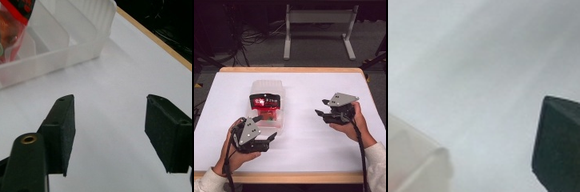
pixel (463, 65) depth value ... 0.335 metres
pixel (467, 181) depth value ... 0.237 metres
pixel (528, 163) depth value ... 0.250 metres
